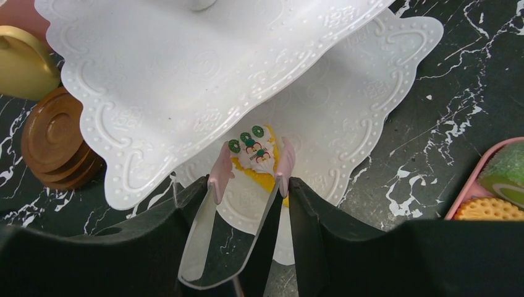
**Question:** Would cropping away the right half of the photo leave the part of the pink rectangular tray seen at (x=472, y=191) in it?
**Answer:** no

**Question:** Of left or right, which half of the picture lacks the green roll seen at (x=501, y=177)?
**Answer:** left

